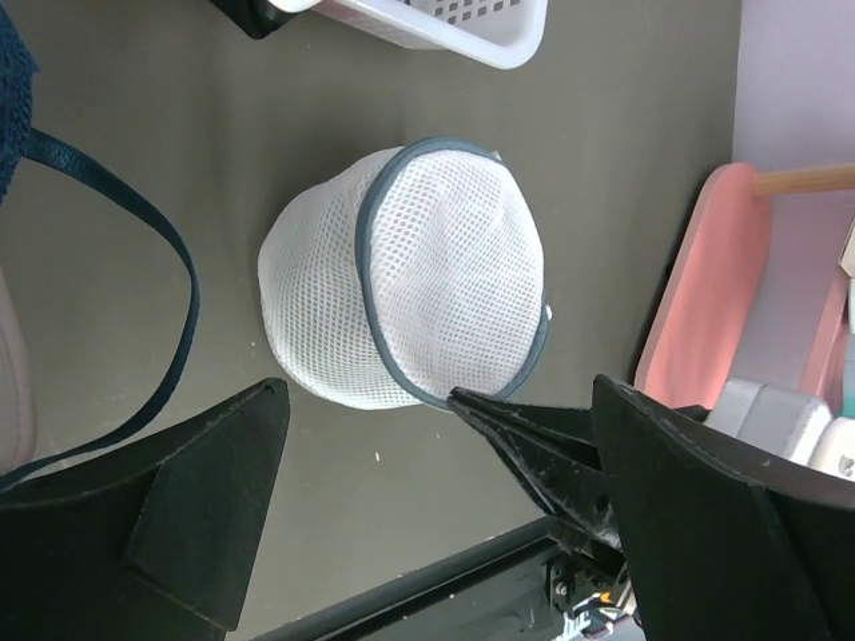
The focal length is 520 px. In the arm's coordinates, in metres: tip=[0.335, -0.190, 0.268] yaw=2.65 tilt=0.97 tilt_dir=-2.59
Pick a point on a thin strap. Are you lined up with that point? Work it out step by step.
Thin strap: pixel (46, 150)
Where the gripper would land if it went straight down: (222, 327)
Gap right in the picture ~ -0.093 m
Gap up in the picture ~ 0.104 m
Picture right, in the arm's axes = (cos(yaw), sin(yaw)) = (cos(2.65), sin(2.65)) = (-0.882, 0.472)
Picture up, in the arm's axes = (-sin(yaw), cos(yaw)) = (-0.472, -0.882)
Move = gap right * picture right + gap up * picture up = -0.093 * (-0.882, 0.472) + 0.104 * (-0.472, -0.882) = (0.033, -0.136) m
Goal = tip + move = (0.335, -0.190) + (0.033, -0.136) = (0.368, -0.326) m
Distance to move = sqrt(0.033**2 + (-0.136)**2) = 0.140 m
Lined up (within 0.02 m)? 0.140 >= 0.02, so no
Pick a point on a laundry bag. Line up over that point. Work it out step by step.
Laundry bag: pixel (402, 267)
Where the gripper would land if it went straight down: (222, 327)
Gap right in the picture ~ 0.055 m
Gap up in the picture ~ 0.037 m
Picture right, in the arm's axes = (cos(yaw), sin(yaw)) = (cos(2.65), sin(2.65)) = (-0.882, 0.472)
Picture up, in the arm's axes = (-sin(yaw), cos(yaw)) = (-0.472, -0.882)
Move = gap right * picture right + gap up * picture up = 0.055 * (-0.882, 0.472) + 0.037 * (-0.472, -0.882) = (-0.066, -0.007) m
Goal = tip + move = (0.335, -0.190) + (-0.066, -0.007) = (0.269, -0.197) m
Distance to move = sqrt((-0.066)**2 + (-0.007)**2) = 0.066 m
Lined up before the move (within 0.02 m)? 0.066 >= 0.02, so no
